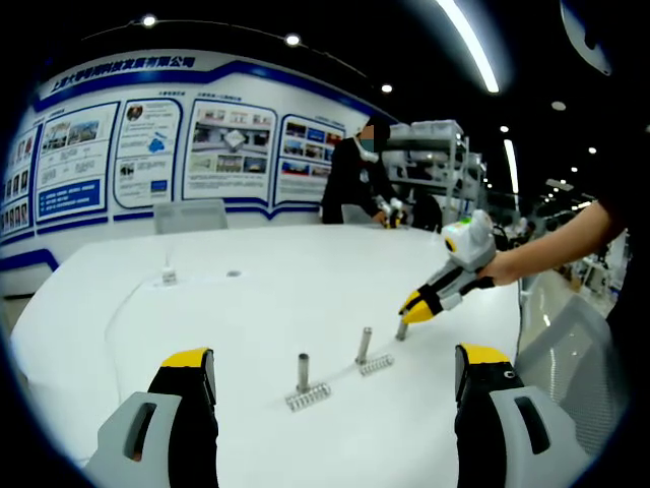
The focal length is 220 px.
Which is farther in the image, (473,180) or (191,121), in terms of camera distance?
(473,180)

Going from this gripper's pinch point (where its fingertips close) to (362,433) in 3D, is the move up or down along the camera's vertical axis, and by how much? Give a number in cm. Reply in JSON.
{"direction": "down", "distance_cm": 13.2}

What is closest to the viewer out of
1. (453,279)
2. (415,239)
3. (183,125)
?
(453,279)

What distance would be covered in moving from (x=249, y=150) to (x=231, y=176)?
0.326 metres

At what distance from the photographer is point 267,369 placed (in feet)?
0.787

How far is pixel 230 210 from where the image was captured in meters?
2.012

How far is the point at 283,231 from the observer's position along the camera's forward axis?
1075 mm

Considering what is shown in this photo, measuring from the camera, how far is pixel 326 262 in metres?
0.681

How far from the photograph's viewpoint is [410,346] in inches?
12.24

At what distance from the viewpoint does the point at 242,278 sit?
1.631ft

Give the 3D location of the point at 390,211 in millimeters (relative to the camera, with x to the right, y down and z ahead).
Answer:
(421, -265, 1487)

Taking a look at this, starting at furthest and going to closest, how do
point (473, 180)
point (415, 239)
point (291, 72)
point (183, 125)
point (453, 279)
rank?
1. point (473, 180)
2. point (291, 72)
3. point (183, 125)
4. point (415, 239)
5. point (453, 279)

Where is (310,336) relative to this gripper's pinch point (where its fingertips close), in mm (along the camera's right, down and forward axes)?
(-38, 80, 209)

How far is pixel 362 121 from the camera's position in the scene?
2745 millimetres

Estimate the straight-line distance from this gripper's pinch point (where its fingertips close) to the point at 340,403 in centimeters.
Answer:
14.8

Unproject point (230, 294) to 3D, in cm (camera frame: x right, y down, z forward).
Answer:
(-21.4, 9.5, 41.1)

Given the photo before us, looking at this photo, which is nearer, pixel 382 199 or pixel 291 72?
pixel 382 199

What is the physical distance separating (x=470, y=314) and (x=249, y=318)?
0.473 m

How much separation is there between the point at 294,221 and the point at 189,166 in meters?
1.369

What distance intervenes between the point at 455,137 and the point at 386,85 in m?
1.258

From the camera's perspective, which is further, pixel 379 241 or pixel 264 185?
pixel 264 185

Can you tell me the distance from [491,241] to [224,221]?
1.195 metres

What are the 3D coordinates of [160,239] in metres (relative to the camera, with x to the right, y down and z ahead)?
(-0.732, -0.041, 0.710)

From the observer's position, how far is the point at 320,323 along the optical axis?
361mm

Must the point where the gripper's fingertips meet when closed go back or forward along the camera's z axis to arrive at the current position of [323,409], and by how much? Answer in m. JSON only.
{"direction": "forward", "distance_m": 0.076}

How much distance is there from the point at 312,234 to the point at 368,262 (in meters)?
0.443

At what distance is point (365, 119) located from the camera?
277.1 centimetres
